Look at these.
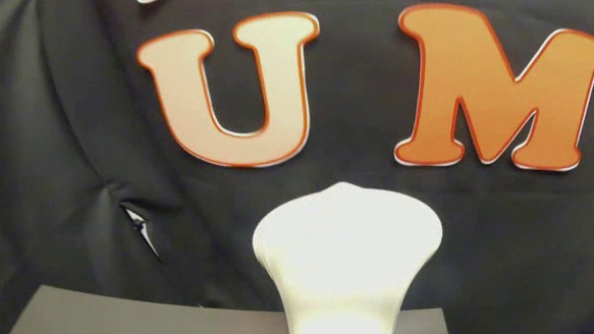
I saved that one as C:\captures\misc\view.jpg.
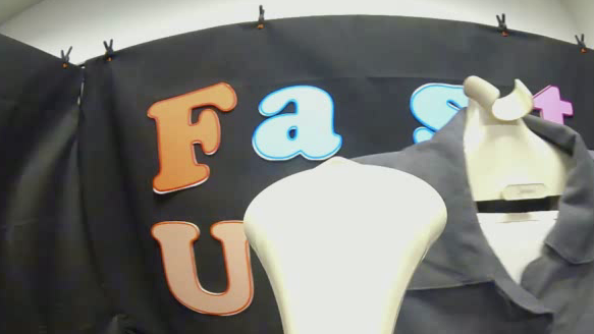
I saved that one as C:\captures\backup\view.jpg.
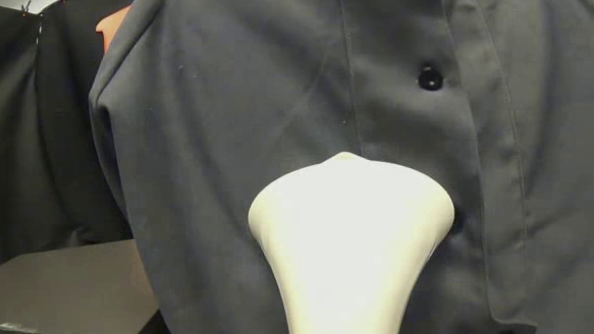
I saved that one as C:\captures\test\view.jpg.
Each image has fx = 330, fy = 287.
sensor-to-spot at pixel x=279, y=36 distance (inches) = 8
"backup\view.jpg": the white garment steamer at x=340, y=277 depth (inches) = 5
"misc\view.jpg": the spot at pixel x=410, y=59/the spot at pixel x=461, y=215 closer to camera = spot at pixel x=410, y=59
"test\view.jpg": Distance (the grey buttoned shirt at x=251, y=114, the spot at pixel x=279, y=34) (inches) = 3
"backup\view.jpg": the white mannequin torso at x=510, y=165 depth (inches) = 11
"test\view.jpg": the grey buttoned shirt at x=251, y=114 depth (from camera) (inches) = 8
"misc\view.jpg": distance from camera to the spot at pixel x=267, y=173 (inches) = 28
